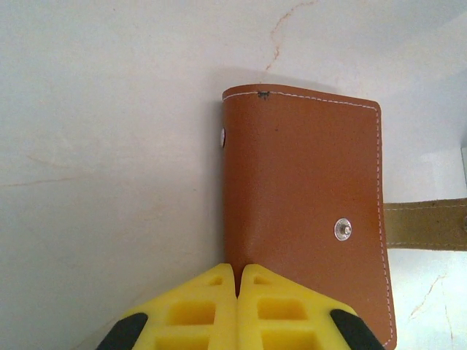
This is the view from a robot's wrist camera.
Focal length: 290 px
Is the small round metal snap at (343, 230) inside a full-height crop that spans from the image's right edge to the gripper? yes
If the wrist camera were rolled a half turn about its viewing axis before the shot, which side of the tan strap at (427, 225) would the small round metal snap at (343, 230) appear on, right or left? right
